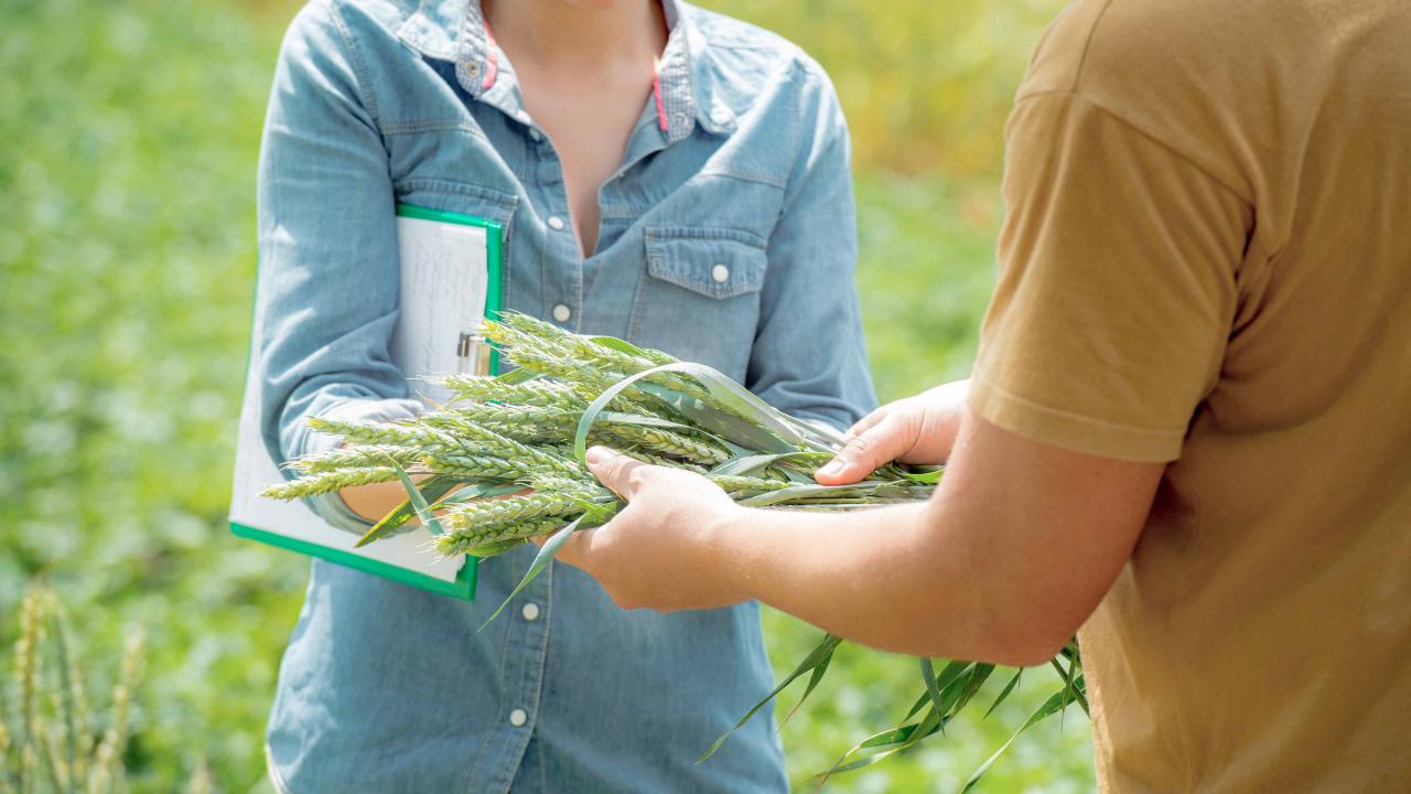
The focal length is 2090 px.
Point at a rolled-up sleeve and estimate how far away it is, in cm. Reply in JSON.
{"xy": [812, 277], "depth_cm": 177.9}
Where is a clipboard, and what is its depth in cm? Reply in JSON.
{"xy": [419, 351], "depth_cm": 169.8}
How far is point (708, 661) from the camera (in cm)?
175.0
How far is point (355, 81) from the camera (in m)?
1.668
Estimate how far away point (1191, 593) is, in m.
1.221
